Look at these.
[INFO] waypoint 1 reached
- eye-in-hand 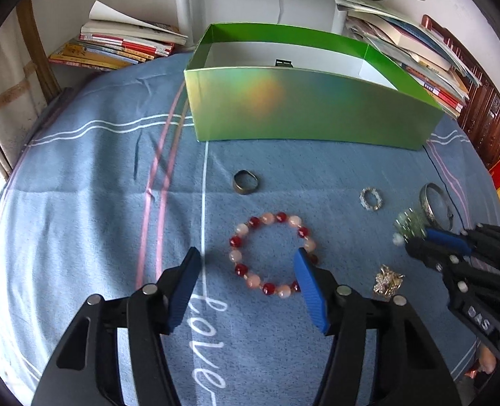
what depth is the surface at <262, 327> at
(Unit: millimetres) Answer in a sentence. Relative to the camera, the surface at <262, 327> sits at a depth of 105 millimetres.
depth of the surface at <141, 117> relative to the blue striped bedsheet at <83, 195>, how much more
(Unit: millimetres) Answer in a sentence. The depth offset of the surface at <141, 117> relative to the blue striped bedsheet at <83, 195> is 56 millimetres.
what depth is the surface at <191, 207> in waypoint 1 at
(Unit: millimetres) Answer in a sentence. Seen from the camera, the surface at <191, 207> in waypoint 1 lies at a depth of 143 millimetres.
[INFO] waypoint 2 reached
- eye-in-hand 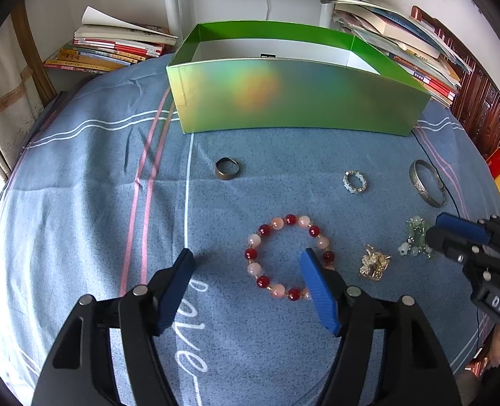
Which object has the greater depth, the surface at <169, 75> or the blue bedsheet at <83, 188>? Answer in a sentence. Of the surface at <169, 75> and the blue bedsheet at <83, 188>, the one with the larger depth is the blue bedsheet at <83, 188>.
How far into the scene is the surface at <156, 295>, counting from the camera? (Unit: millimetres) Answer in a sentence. The surface at <156, 295> has a depth from the camera of 70 millimetres.
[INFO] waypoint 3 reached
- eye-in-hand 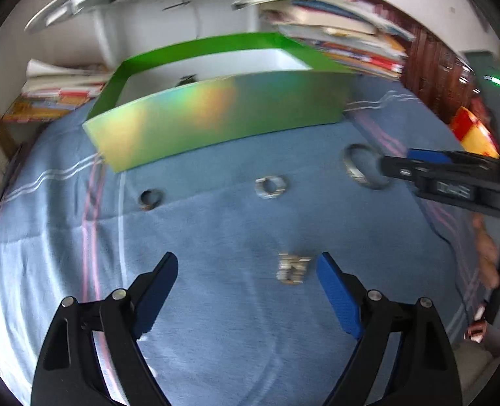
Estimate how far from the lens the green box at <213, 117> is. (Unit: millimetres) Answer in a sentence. Along the camera's viewing axis, the green box at <213, 117> is 169 millimetres out.
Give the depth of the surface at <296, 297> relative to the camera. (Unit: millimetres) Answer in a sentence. The range from the camera to the surface at <296, 297> is 124 millimetres.
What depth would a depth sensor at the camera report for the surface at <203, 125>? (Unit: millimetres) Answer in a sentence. The surface at <203, 125> lies at roughly 173 millimetres from the camera.
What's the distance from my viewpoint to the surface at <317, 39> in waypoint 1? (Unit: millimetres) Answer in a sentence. The z-distance from the camera to the surface at <317, 39> in waypoint 1 is 230 millimetres.
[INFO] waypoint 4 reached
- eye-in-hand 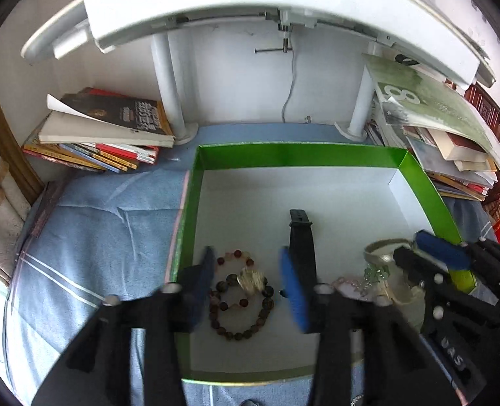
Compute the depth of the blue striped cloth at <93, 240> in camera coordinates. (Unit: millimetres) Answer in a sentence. The camera is separated from the blue striped cloth at <93, 240> by 204 millimetres.
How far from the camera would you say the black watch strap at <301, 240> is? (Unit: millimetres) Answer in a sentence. Looking through the camera, the black watch strap at <301, 240> is about 175 millimetres away.
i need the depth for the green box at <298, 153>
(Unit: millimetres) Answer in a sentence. In camera coordinates, the green box at <298, 153> has a depth of 209 millimetres.
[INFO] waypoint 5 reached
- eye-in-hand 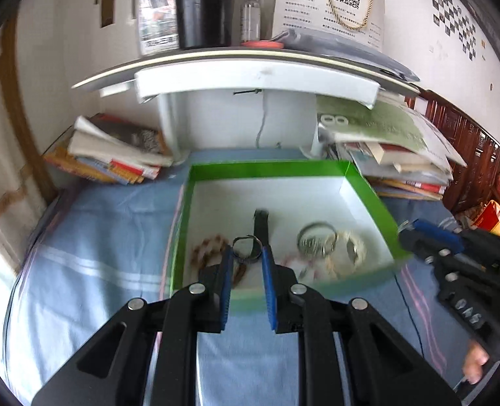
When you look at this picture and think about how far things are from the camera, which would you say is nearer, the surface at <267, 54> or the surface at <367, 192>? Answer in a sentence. Depth-wise, of the surface at <267, 54> and the surface at <367, 192>, the nearer is the surface at <267, 54>.
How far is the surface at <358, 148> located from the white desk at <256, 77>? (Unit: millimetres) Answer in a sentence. The white desk at <256, 77> lies at a distance from the surface at <358, 148> of about 250 millimetres.
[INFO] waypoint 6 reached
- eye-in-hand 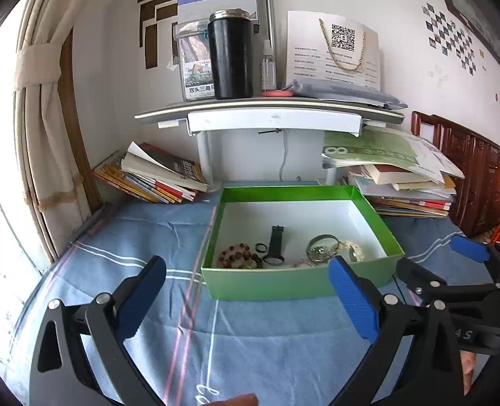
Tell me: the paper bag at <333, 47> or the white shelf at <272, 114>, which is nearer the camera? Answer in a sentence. Of the white shelf at <272, 114> and the paper bag at <333, 47>, the one nearer the lens is the white shelf.
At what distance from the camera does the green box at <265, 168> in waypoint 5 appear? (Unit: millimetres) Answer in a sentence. The distance from the camera to the green box at <265, 168> in waypoint 5 is 314 millimetres.
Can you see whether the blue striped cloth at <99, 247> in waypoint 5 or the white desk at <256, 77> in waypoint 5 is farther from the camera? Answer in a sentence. Comparing the white desk at <256, 77> in waypoint 5 and the blue striped cloth at <99, 247> in waypoint 5, the more distant object is the blue striped cloth.
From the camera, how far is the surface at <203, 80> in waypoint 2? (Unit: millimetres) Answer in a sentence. The surface at <203, 80> in waypoint 2 has a depth from the camera of 130 millimetres.
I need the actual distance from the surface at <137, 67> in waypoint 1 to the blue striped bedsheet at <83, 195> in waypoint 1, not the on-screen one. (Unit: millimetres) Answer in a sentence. Taking depth into account, the surface at <137, 67> in waypoint 1 and the blue striped bedsheet at <83, 195> in waypoint 1 are 280 millimetres apart.
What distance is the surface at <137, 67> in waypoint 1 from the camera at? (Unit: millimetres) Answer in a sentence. The camera's distance to the surface at <137, 67> in waypoint 1 comes out to 266 millimetres.
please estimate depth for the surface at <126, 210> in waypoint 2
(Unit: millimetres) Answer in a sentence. The surface at <126, 210> in waypoint 2 has a depth from the camera of 139 millimetres.
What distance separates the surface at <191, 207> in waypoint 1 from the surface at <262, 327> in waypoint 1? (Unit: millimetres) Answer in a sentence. The actual distance between the surface at <191, 207> in waypoint 1 and the surface at <262, 327> in waypoint 1 is close to 96 millimetres.
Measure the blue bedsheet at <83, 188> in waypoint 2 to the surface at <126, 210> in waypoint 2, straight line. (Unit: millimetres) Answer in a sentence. Between the blue bedsheet at <83, 188> in waypoint 2 and the surface at <126, 210> in waypoint 2, the distance is 63 millimetres.
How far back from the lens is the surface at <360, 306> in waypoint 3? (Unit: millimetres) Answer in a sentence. By my estimate, the surface at <360, 306> in waypoint 3 is 64 millimetres from the camera.
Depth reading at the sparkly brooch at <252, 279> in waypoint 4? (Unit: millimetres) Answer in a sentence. By my estimate, the sparkly brooch at <252, 279> in waypoint 4 is 170 millimetres from the camera.
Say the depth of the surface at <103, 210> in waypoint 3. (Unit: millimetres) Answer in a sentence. Along the camera's viewing axis, the surface at <103, 210> in waypoint 3 is 158 millimetres out.
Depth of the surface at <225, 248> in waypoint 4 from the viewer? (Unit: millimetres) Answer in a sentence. The depth of the surface at <225, 248> in waypoint 4 is 201 millimetres.
